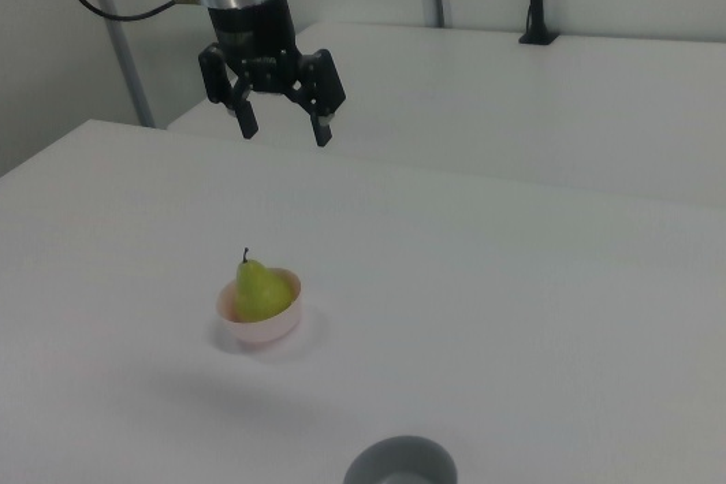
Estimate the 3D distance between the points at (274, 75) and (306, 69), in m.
0.03
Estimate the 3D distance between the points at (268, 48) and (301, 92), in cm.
6.0
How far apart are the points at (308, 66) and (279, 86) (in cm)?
4.3
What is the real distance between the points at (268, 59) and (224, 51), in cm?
4.3
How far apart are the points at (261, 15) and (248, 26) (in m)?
0.02
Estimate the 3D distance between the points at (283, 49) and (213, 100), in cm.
12.2
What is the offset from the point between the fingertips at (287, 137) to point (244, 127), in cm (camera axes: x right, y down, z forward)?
-4.7, -1.0, 0.0
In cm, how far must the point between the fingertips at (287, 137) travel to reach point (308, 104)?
7.1
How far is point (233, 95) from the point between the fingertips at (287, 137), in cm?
7.3
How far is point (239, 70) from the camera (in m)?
0.84
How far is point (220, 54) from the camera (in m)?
0.85
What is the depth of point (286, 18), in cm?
80.0
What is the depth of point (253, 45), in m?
0.79
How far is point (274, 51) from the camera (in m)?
0.80
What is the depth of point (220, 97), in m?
0.88
